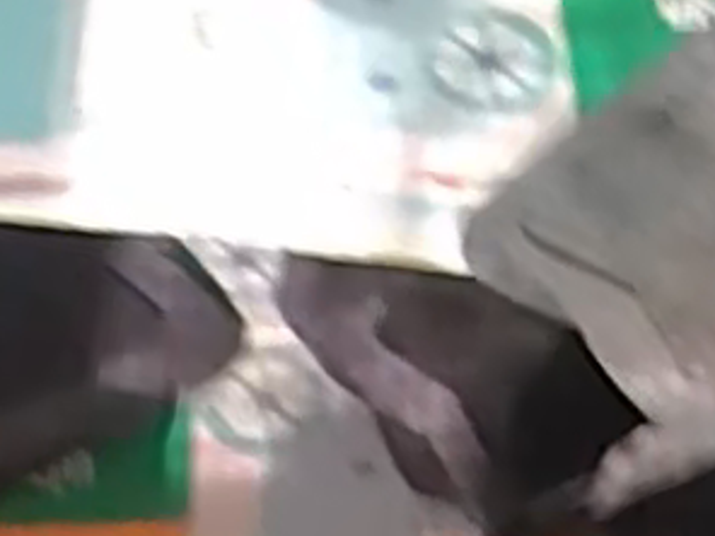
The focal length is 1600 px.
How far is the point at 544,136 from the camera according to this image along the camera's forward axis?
0.441 metres

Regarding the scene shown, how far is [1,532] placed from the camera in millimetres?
487

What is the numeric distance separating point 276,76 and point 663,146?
11.1 centimetres

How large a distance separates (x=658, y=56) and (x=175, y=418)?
191 mm

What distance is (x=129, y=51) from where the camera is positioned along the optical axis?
0.461 metres

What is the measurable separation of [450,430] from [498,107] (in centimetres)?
10.2

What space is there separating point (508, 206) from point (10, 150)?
0.135 metres

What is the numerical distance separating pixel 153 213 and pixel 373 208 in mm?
59

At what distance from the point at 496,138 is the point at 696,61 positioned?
6.4 centimetres

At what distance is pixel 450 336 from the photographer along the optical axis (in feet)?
1.629

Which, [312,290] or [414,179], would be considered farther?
[312,290]

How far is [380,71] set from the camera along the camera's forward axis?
0.455m

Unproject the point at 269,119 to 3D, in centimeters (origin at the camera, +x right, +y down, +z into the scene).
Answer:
(-2.4, -4.1, 44.6)

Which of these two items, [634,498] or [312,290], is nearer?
[634,498]

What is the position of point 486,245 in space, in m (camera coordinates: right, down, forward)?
(0.034, -0.006, 0.417)

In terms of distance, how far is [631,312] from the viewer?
40.2 centimetres

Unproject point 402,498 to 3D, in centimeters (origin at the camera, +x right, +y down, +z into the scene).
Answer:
(1.4, 7.1, 49.0)

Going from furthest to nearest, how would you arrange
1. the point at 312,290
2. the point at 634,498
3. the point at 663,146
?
1. the point at 312,290
2. the point at 663,146
3. the point at 634,498

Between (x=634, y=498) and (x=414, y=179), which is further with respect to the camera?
(x=414, y=179)

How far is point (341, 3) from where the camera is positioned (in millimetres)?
472

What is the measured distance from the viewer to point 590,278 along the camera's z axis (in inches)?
16.08

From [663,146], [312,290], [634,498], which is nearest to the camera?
[634,498]

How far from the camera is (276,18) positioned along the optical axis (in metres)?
0.469
